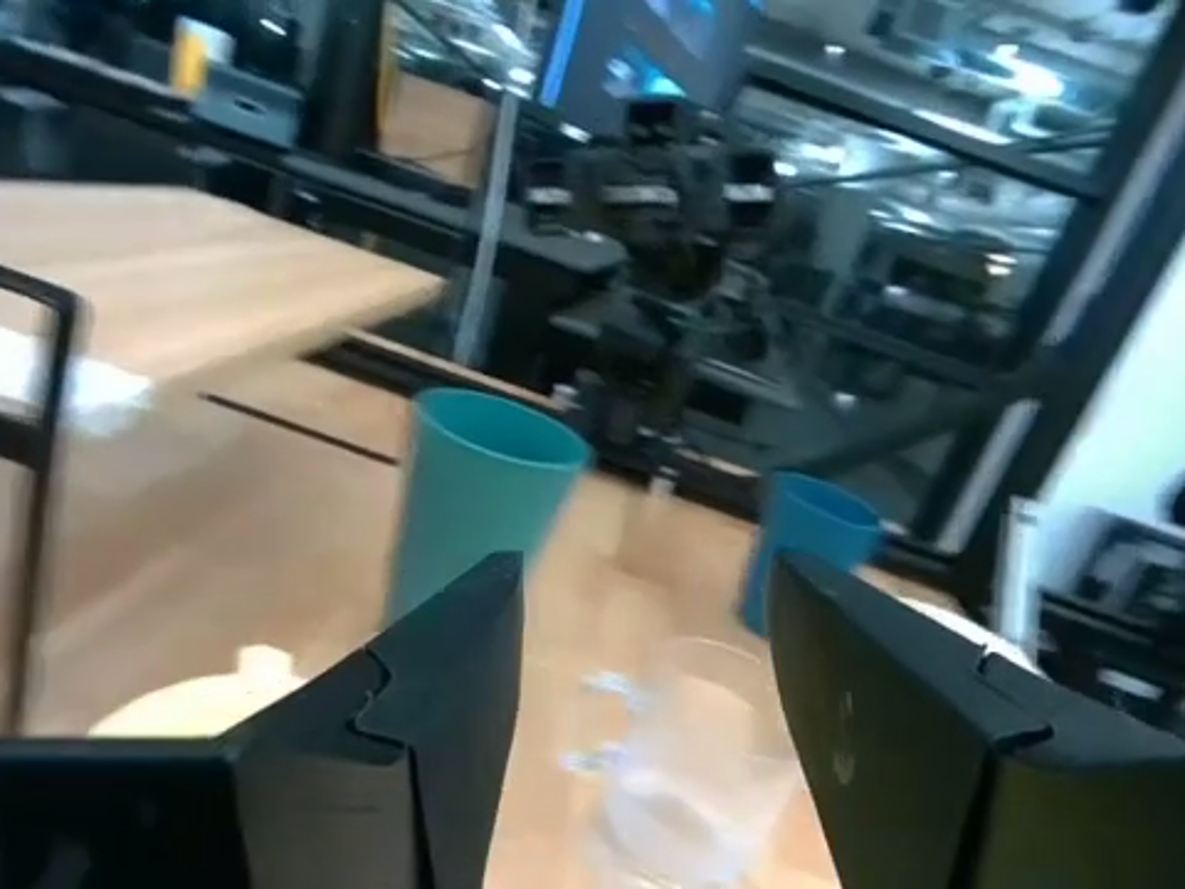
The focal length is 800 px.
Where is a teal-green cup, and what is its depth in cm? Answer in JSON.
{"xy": [494, 467], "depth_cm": 35.0}
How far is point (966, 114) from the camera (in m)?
3.04
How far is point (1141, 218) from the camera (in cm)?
65.5
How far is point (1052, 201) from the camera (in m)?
3.05
